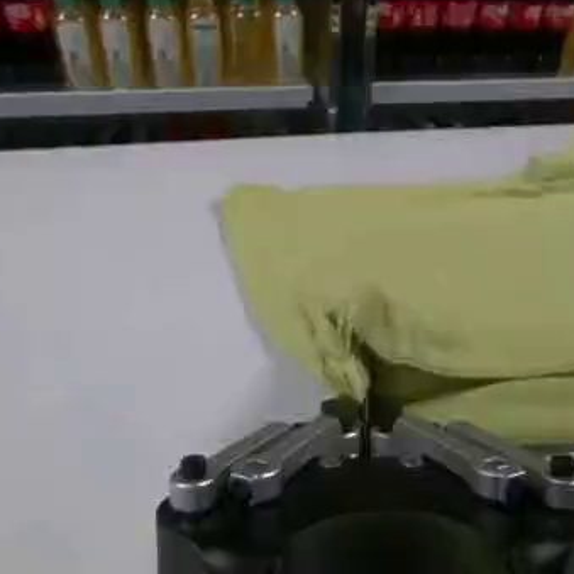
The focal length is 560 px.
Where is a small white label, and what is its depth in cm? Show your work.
Position in the image: (161, 27)
Edges: (161, 17), (167, 86)
Size in pixels = √((167 - 161)² + (86 - 17)²) = 69 px
Physical size ≈ 11.3 cm
Depth = focal length × physical size / size in pixels = 560 × 11.3 / 69 = 91.7 cm
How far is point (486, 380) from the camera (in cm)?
22.9
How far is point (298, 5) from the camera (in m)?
1.007
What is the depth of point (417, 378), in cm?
23.0
